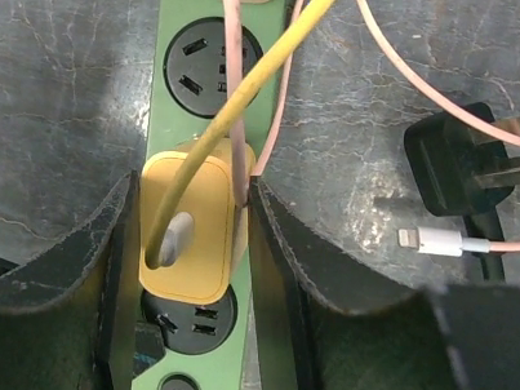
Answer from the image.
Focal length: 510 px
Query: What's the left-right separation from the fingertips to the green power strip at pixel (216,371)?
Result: Right by 0.6 cm.
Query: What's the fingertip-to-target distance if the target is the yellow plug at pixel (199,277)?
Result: 2.5 cm.
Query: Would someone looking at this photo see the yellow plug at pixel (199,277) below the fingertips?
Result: Yes.
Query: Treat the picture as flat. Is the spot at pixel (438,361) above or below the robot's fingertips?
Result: Below.
